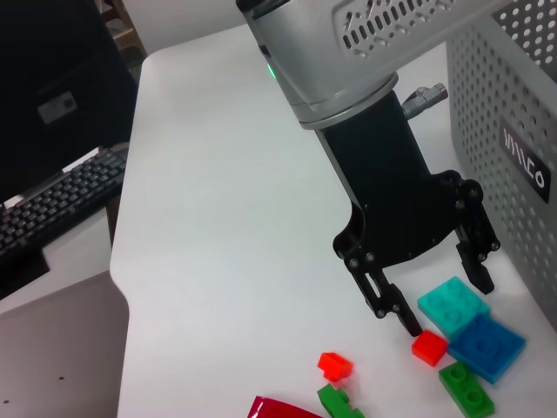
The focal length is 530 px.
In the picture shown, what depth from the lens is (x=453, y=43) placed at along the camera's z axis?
0.35m

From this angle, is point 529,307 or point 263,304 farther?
point 263,304

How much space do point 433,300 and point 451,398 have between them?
0.196 ft

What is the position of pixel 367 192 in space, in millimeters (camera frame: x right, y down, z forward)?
(40, -10, 250)

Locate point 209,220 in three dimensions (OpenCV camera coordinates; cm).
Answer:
(-6.6, 0.7, 46.3)

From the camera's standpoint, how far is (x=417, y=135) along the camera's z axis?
46.9 centimetres

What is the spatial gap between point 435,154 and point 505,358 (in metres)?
0.20

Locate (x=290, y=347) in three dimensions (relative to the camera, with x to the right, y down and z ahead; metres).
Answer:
(0.004, 0.090, 0.352)

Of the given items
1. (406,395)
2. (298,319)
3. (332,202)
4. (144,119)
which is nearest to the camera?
(406,395)

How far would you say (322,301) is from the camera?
37.1cm

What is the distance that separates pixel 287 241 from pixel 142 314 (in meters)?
0.12

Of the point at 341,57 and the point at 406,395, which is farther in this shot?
the point at 406,395

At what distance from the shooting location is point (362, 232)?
0.866 feet

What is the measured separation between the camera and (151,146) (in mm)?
572

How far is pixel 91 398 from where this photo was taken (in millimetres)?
765

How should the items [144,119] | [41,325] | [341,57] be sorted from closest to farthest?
[341,57] < [144,119] < [41,325]

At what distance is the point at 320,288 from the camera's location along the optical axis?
1.245ft

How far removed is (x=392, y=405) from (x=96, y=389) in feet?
1.93

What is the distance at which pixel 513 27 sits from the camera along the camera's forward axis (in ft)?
1.38

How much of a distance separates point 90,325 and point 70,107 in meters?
0.32

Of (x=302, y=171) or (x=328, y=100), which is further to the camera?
(x=302, y=171)

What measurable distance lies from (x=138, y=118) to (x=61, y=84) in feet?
0.62

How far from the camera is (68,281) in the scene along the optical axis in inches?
29.53
